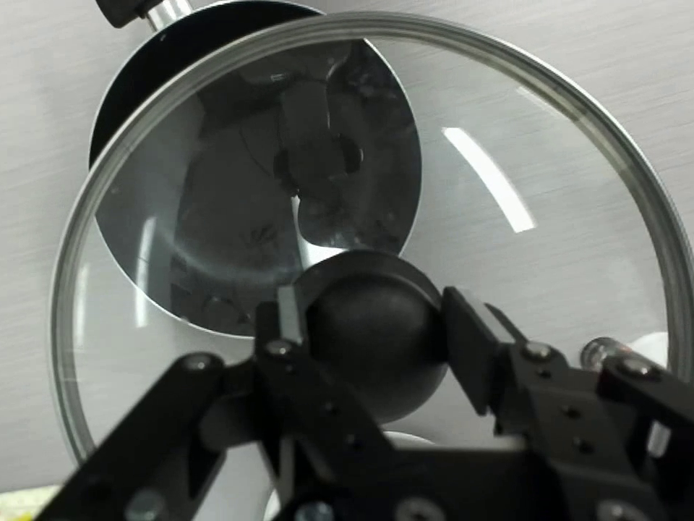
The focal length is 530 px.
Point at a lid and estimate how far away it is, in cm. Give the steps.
Position in the image: (371, 131)
Endpoints: (59, 255), (658, 180)
Apparent size = sqrt((658 - 59)^2 + (255 - 180)^2) = 604 px
Real size ≈ 22.8 cm
Distance from the camera = focal length * real size / apparent size = 530 * 22.8 / 604 = 20.0 cm
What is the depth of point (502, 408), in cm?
12.9
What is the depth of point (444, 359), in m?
0.161
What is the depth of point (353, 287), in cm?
16.0
